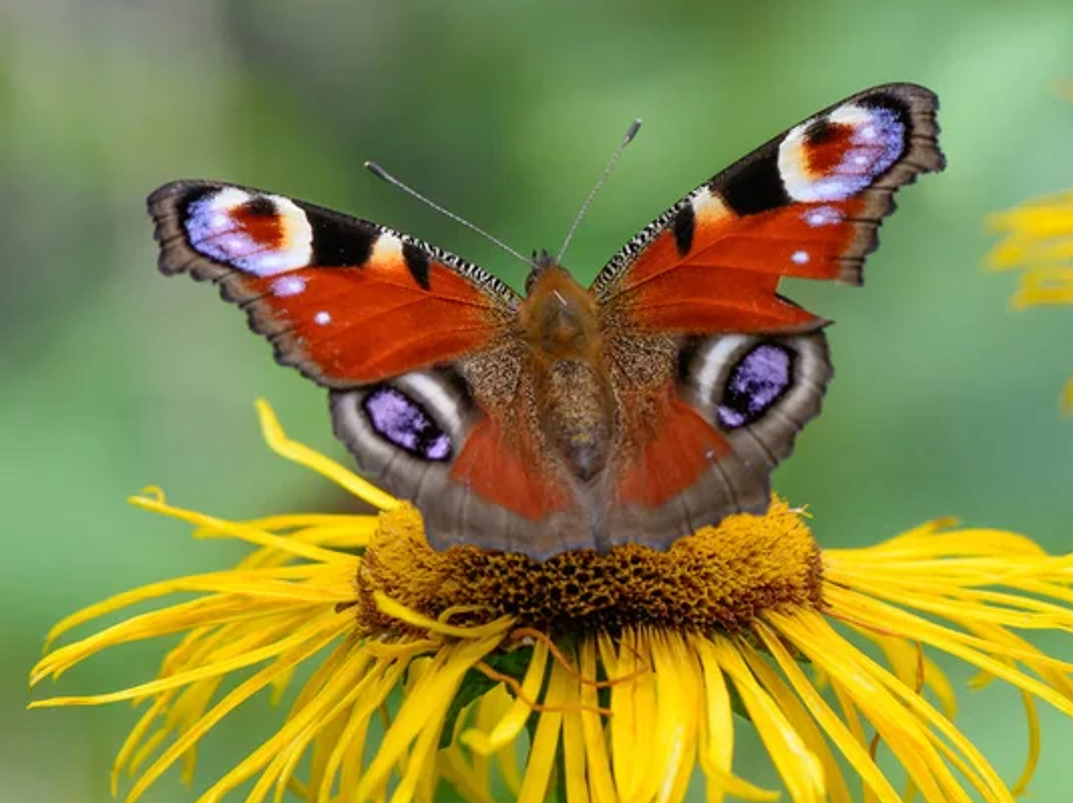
Prompt: Give me the depth of the yellow flower at (621, 695). (in millimeters)
Response: 161 mm.

Prompt: The butterfly at (565, 350) to the yellow flower at (621, 695), how far (millimeters)?
Response: 28 mm.

